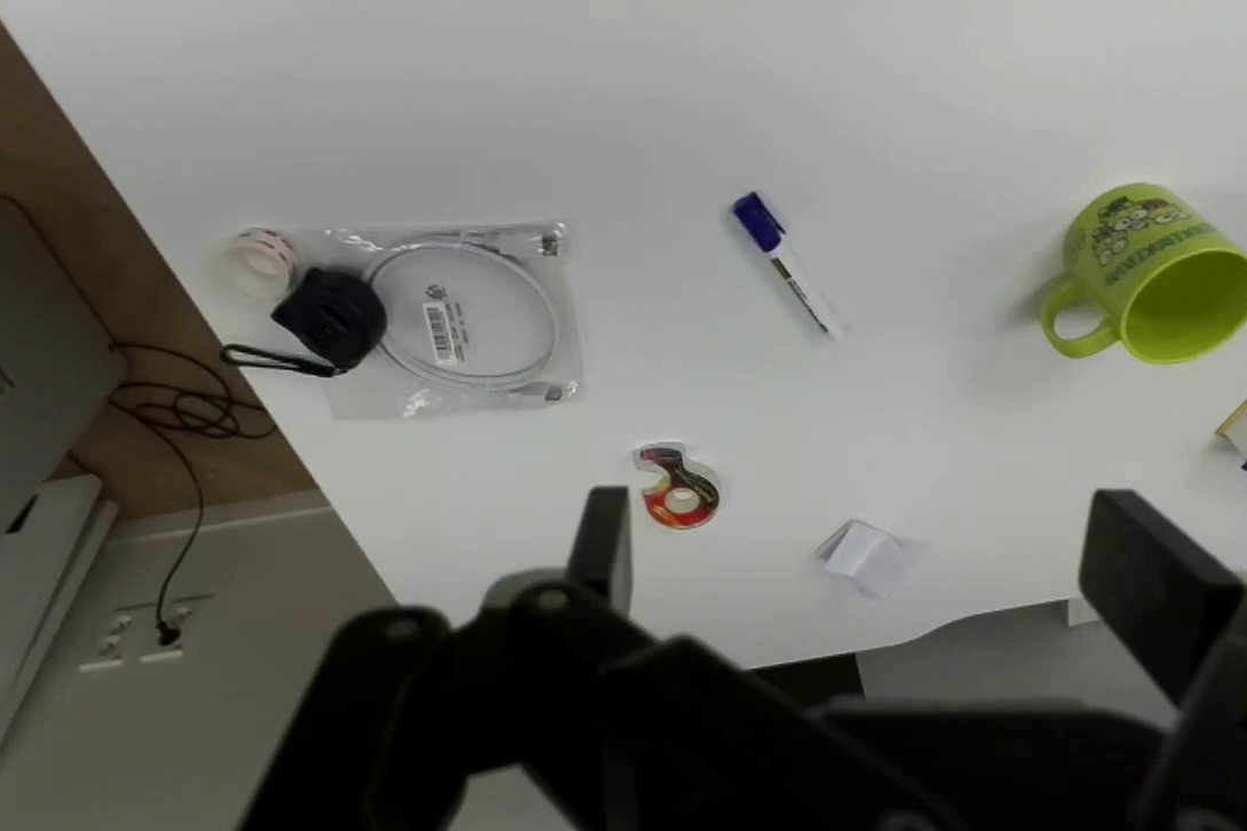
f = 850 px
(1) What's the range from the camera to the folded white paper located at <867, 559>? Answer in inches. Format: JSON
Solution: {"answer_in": 31.3}
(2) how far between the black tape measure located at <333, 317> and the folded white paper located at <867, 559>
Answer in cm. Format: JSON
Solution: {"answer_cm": 50.3}
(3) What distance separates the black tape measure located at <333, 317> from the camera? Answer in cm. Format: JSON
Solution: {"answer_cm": 55.9}
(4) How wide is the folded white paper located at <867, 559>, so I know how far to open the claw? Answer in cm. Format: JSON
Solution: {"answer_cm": 5.6}
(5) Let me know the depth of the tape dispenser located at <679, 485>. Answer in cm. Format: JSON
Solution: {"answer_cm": 71.5}
